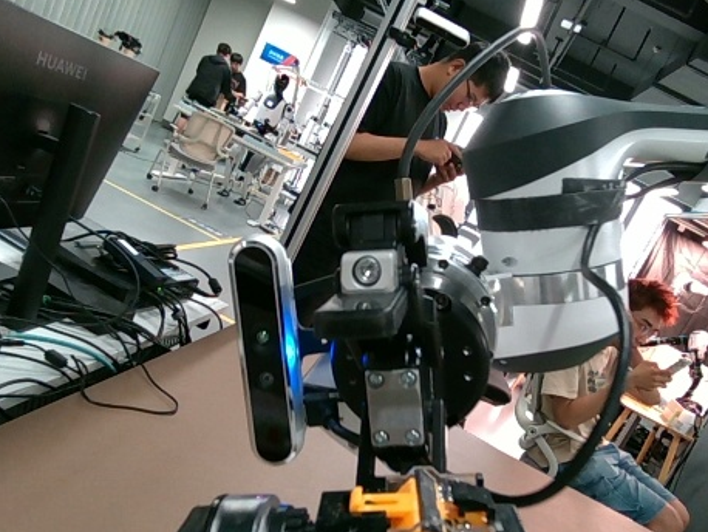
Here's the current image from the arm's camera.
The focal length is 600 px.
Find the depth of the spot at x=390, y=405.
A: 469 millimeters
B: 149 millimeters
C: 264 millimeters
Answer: C: 264 millimeters
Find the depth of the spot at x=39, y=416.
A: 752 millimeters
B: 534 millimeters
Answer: A: 752 millimeters
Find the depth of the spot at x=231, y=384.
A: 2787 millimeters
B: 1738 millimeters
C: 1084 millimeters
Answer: C: 1084 millimeters
